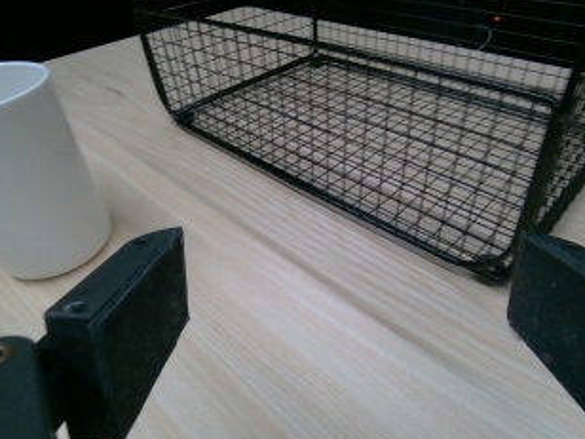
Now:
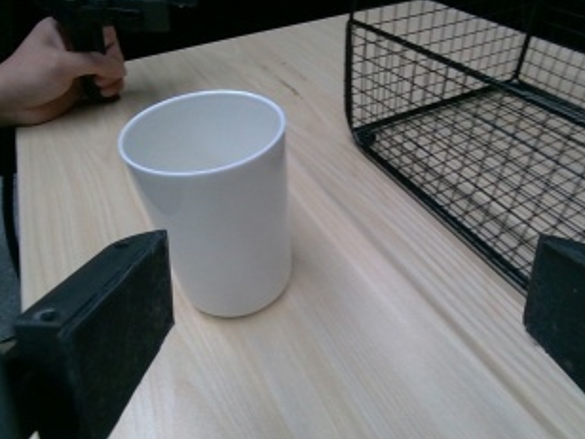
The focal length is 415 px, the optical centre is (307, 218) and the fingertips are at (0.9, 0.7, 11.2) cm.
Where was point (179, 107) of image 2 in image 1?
out of view
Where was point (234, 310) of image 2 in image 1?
[51, 267]
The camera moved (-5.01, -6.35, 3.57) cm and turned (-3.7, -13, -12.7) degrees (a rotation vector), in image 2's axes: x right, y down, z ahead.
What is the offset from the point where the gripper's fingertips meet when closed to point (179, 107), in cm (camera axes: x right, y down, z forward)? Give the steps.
Match in image 1: out of view, so can't triangulate
Depth by eye ~ 20.6 cm
Right of the camera = (x - centre x) * depth / focal length = (179 - 307) * 20.6 / 415 = -6.4 cm
Down from the camera = (y - centre y) * depth / focal length = (107 - 218) * 20.6 / 415 = -5.5 cm
Offset = (right, down, depth) - fingertips = (-6.4, -5.5, 20.6) - (0.9, 0.7, 11.2) = (-7.3, -6.2, 9.4) cm
Between the fingers? no
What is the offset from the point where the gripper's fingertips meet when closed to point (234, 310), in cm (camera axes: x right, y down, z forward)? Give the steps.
Match in image 1: (51, 267)
Lens distortion: small
With the camera's turn undone = (51, 267) rotated by (3.7, 13, 12.7) degrees = (165, 195)
Shift in y = 195 - 310 = -115 px
Pixels from centre = 195 - 218 = -23 px
Depth = (focal length * move down - pixels from centre * move ahead) / shift = (415 * (-6.35) - (-23) * 3.57) / (-115) = (-2635.25 - (-82.11)) / (-115) = -2553.14 / (-115) = 22.2 cm
Right of the camera = (x - centre x) * depth / focal length = (234 - 307) * 22.2 / 415 = -3.9 cm
Down from the camera = (y - centre y) * depth / focal length = (310 - 218) * 22.2 / 415 = 4.9 cm
Offset = (right, down, depth) - fingertips = (-3.9, 4.9, 22.2) - (0.9, 0.7, 11.2) = (-4.8, 4.2, 11.0) cm
Between the fingers? no
